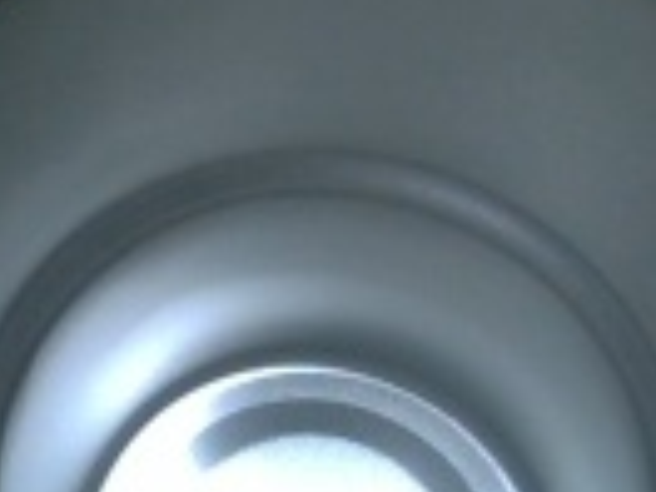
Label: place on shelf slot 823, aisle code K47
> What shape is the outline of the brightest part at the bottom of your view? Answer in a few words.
Round, partly cut off
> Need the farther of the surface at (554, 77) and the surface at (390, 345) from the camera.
surface at (390, 345)
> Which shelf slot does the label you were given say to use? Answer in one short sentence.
The label says to use shelf slot 823.
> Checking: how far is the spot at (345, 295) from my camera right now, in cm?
11.8
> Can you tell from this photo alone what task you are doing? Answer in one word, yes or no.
No
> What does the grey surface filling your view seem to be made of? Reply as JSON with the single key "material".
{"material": "metal"}
